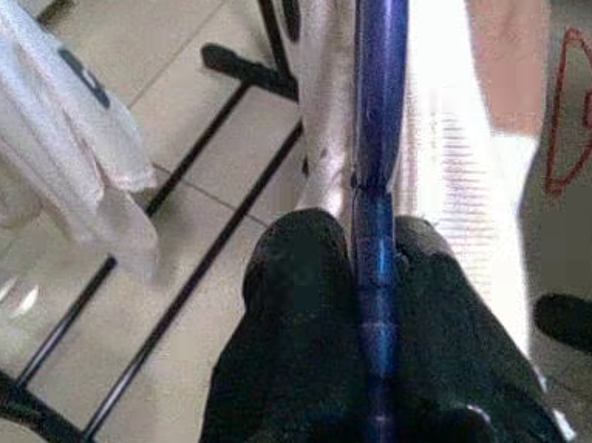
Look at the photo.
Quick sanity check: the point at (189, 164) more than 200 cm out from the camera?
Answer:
Nope.
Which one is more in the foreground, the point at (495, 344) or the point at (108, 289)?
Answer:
The point at (495, 344).
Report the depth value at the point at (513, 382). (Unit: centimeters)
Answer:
Approximately 6.5 cm.
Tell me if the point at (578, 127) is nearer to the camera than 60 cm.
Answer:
Nope.
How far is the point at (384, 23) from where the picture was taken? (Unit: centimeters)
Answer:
Approximately 7.9 cm.
